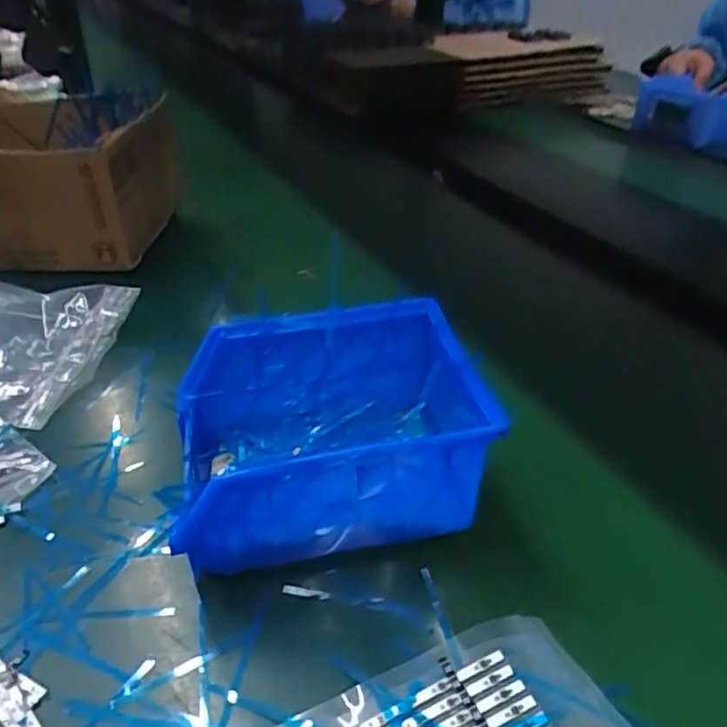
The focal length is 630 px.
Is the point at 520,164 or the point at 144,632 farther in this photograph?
the point at 520,164

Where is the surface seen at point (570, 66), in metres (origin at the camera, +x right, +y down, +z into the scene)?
(0.394, -0.566, 1.212)

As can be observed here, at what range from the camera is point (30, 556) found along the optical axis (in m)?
0.299

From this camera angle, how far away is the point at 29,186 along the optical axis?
0.531 metres

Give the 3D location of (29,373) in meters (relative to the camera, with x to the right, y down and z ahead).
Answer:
(-0.216, 0.006, 0.407)

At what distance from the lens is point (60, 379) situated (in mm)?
398

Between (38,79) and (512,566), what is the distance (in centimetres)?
113.5

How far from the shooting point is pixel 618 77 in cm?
120.5

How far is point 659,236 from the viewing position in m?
0.998

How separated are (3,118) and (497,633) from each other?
645 millimetres

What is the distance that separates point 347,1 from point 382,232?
1730 mm

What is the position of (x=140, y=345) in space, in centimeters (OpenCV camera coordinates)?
(-15.9, -1.2, 44.9)

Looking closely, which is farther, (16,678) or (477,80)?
(477,80)

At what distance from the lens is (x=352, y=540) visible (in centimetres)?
28.7

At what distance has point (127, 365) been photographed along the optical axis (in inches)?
16.95

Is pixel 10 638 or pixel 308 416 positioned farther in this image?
pixel 308 416

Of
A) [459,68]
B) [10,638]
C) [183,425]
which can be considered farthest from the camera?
[459,68]

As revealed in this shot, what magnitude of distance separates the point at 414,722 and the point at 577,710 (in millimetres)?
60

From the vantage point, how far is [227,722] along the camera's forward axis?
233mm

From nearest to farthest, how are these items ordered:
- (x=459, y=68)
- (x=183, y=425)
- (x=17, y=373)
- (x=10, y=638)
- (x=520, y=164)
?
(x=10, y=638) < (x=183, y=425) < (x=17, y=373) < (x=459, y=68) < (x=520, y=164)

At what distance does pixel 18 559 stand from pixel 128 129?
0.408m

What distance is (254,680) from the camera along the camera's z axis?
0.245 m

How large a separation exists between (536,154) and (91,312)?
1.092 meters
